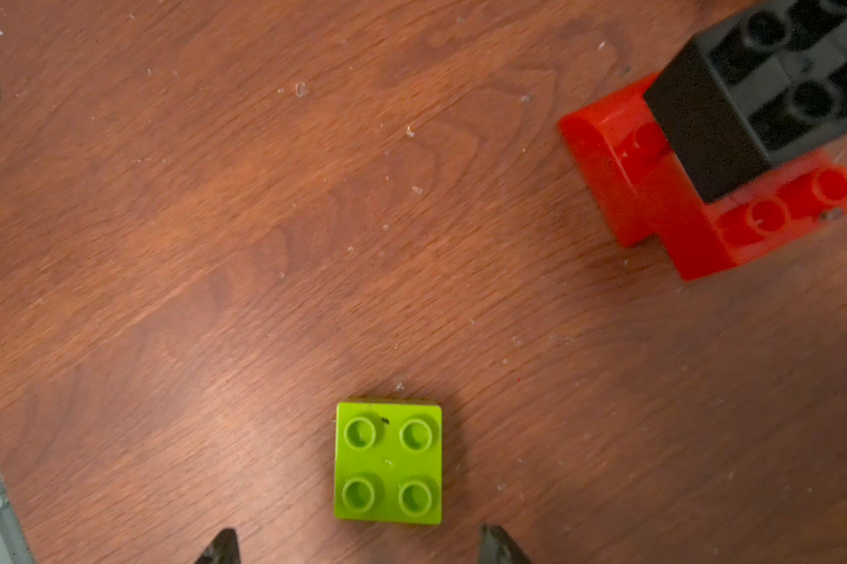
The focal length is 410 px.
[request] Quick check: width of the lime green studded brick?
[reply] Roughly 0.031 metres
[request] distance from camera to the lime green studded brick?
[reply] Roughly 0.119 metres
